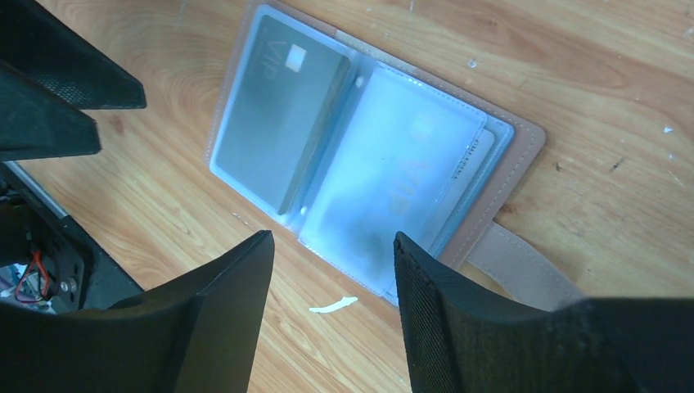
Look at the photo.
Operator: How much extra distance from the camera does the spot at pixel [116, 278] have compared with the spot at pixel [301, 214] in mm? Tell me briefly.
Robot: It's 115 millimeters deeper.
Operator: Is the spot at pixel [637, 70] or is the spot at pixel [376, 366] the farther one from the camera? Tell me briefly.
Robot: Looks like the spot at pixel [376, 366].
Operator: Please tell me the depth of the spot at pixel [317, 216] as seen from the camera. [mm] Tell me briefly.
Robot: About 178 millimeters.
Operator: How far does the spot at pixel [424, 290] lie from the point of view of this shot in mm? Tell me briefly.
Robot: Roughly 89 millimeters.
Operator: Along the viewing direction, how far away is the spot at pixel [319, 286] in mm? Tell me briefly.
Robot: Looks like 200 millimeters.
